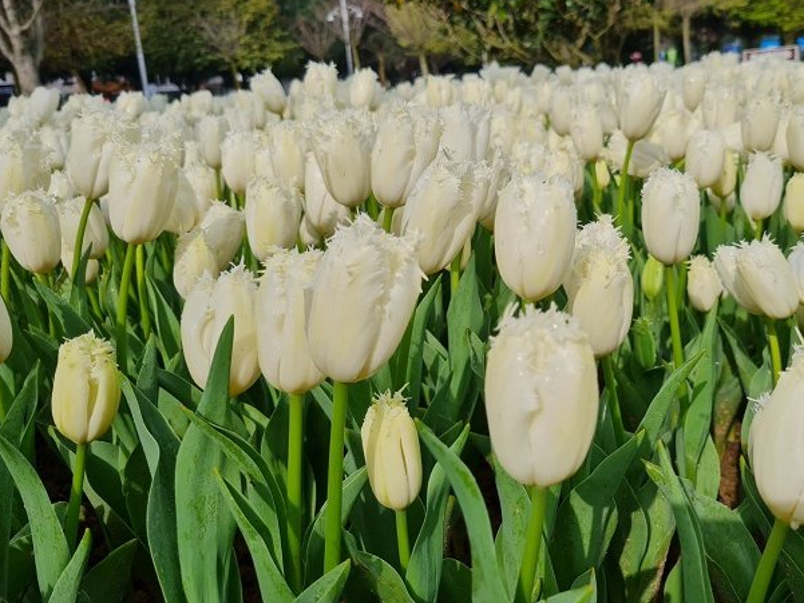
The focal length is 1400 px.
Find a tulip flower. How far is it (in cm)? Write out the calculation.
Location: (83, 405)
Endpoints: (72, 542), (91, 333)
Size in the image = sqrt((91 - 72)^2 + (542 - 333)^2) = 210 px
Actual size ≈ 13.1 cm
Distance = focal length * actual size / size in the image = 1400 * 13.1 / 210 = 87.3 cm
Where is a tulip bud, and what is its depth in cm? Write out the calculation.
Location: (541, 396)
Endpoints: (539, 310), (542, 486)
Size in the image = sqrt((542 - 539)^2 + (486 - 310)^2) = 176 px
Actual size ≈ 8.8 cm
Distance = focal length * actual size / size in the image = 1400 * 8.8 / 176 = 70.0 cm
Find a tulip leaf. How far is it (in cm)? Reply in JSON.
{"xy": [432, 536], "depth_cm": 84.8}
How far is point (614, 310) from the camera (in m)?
0.892
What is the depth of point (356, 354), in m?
0.765
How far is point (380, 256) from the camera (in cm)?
75.1
